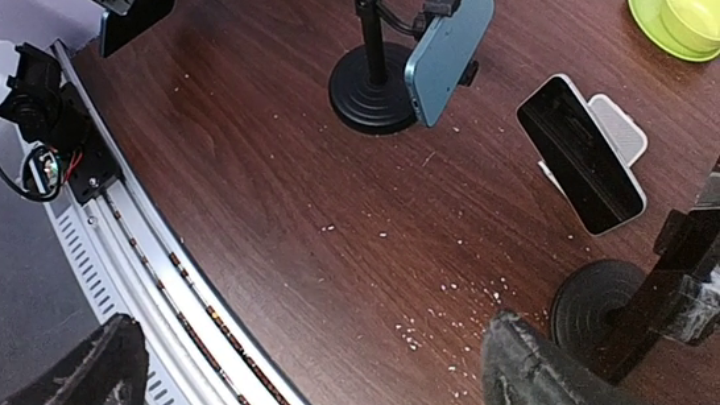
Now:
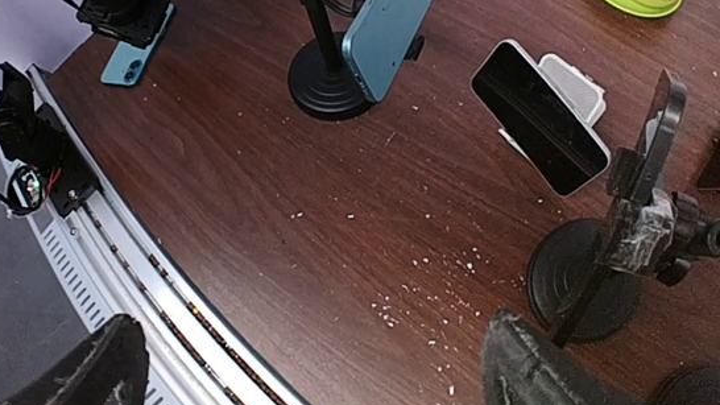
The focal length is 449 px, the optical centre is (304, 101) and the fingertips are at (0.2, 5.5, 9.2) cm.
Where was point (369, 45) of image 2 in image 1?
[431, 70]
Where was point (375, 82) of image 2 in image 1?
[430, 108]
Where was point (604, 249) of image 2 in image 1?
[662, 320]
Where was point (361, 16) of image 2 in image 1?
[427, 40]
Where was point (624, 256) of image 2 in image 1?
[678, 328]
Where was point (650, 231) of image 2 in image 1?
[707, 308]
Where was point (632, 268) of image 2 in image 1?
[682, 339]
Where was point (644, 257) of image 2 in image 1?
[696, 331]
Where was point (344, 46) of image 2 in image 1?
[408, 70]
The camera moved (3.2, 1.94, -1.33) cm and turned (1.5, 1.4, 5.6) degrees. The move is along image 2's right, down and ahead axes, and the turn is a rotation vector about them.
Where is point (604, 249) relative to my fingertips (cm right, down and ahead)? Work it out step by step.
Match in image 1: (662, 320)
Lens distortion: too large to triangulate
Depth ≈ 13.7 cm
Right of the camera ≈ 11.4 cm
Down from the camera ≈ 5.6 cm
Offset = (right, down, depth) − fingertips = (11.4, 5.6, 13.7) − (0.2, 5.5, 9.2) = (11.2, 0.1, 4.5) cm
Between the fingers? no
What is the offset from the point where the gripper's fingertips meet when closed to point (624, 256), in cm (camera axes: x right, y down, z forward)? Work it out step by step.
Match in image 1: (678, 328)
Lens distortion: too large to triangulate
Depth ≈ 13.1 cm
Right of the camera ≈ 12.0 cm
Down from the camera ≈ 5.8 cm
Offset = (right, down, depth) − fingertips = (12.0, 5.8, 13.1) − (0.2, 5.5, 9.2) = (11.8, 0.3, 3.9) cm
Between the fingers? no
